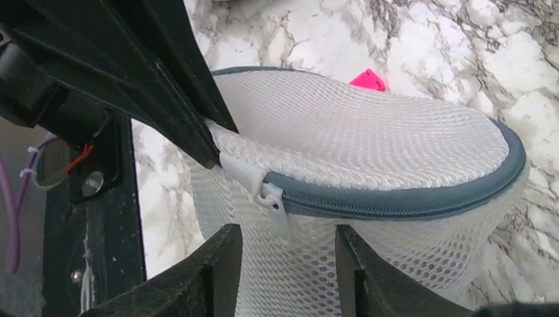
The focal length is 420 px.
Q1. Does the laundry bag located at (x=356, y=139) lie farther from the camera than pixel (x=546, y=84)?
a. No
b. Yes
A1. a

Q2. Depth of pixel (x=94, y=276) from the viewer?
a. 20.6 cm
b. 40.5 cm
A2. b

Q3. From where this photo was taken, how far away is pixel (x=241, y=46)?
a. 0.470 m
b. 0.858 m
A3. a

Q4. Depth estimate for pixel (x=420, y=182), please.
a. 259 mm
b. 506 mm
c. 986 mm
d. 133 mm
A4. d

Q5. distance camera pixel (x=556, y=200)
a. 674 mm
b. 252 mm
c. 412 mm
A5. b

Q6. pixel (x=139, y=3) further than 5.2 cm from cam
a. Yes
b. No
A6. a

